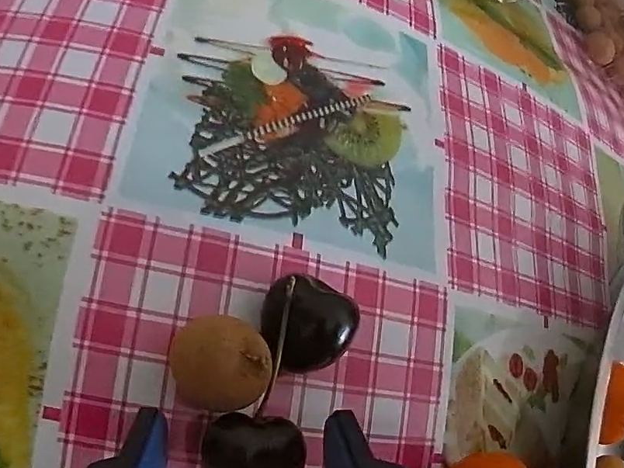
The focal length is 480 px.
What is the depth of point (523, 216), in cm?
19.0
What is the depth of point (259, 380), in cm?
11.8
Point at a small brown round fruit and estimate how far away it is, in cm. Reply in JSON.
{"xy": [217, 356], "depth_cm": 11.5}
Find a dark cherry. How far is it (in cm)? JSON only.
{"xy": [252, 461], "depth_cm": 11.5}
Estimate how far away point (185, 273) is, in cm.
14.1
